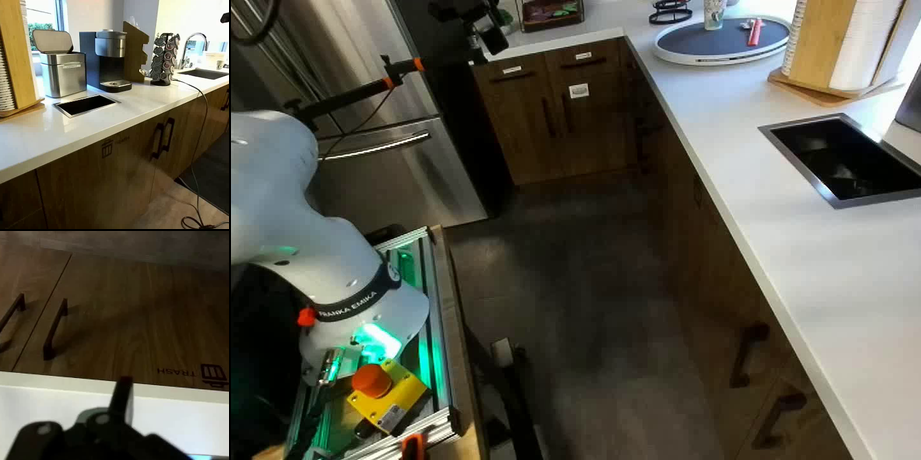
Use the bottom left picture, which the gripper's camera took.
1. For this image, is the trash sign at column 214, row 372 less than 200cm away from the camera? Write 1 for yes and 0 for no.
1
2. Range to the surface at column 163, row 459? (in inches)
3.4in
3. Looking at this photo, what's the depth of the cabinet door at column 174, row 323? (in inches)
32.9in
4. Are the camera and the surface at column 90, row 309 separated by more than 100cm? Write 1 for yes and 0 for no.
0
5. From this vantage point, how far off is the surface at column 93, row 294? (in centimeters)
93.9cm
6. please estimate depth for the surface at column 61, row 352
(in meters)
0.694m
